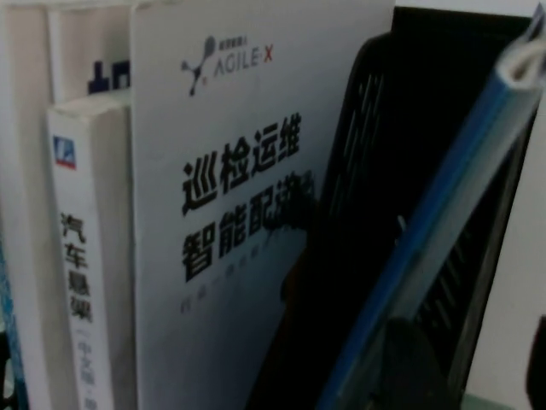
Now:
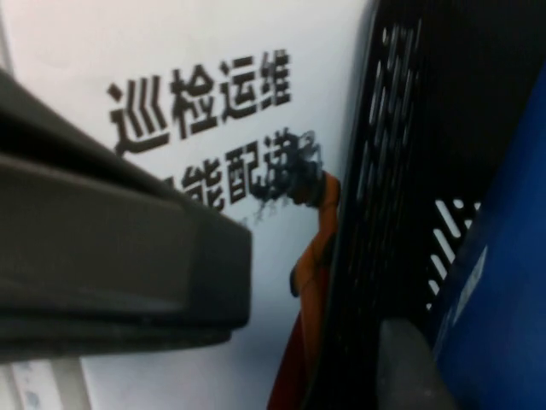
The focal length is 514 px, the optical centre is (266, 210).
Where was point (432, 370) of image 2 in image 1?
on the gripper
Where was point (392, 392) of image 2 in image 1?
on the gripper
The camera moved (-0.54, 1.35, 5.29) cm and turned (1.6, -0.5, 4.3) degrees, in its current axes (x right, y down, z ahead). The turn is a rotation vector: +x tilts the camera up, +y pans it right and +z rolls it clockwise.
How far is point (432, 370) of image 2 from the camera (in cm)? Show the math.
In image 1: it moves with the camera, so can't triangulate
Depth ≈ 8.9 cm
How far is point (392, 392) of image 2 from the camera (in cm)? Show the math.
In image 1: it moves with the camera, so can't triangulate
Depth ≈ 8.2 cm
